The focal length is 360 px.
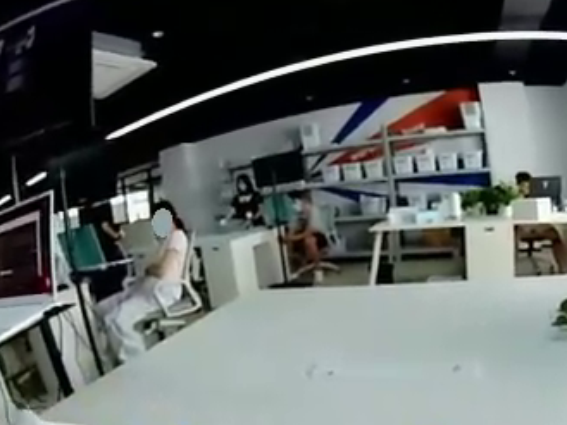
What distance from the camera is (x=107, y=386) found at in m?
0.617

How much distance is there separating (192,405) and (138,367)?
0.806 ft

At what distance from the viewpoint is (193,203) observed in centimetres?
504.9

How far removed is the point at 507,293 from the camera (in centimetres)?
84.7

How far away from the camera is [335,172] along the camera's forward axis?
4.769 metres

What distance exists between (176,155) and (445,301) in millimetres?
4771

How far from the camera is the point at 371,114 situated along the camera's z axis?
466.9cm

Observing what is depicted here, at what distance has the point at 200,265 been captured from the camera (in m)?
3.690

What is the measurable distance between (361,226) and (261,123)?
1999 millimetres

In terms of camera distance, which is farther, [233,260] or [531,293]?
[233,260]

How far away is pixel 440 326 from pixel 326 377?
311 millimetres

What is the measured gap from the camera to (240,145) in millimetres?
5094

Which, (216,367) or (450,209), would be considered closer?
(216,367)

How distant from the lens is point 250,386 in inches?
22.70

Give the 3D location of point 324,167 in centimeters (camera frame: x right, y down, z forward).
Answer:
(54.7, -60.7, 481.0)

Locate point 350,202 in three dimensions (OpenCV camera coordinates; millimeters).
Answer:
(873, -147, 4687)

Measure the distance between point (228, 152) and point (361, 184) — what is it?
1.908 metres

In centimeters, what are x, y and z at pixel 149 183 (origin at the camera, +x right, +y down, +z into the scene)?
(-193.1, -47.5, 500.5)

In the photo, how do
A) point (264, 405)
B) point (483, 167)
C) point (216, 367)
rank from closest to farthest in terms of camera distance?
point (264, 405)
point (216, 367)
point (483, 167)

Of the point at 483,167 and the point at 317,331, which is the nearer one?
the point at 317,331

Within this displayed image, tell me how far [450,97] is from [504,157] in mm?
1056

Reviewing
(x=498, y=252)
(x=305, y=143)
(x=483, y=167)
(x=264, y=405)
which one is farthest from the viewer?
(x=305, y=143)

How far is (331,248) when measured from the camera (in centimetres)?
459.7
